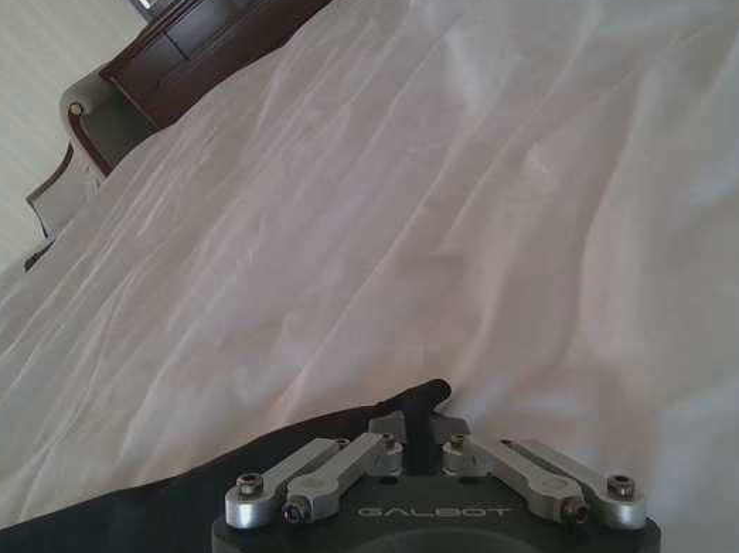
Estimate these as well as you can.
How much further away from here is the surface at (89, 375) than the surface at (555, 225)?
roughly 22.6cm

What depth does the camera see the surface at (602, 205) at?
roughly 23.9cm

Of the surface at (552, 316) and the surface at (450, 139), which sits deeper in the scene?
the surface at (450, 139)

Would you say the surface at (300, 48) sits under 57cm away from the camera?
no

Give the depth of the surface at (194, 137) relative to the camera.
roughly 99.2cm

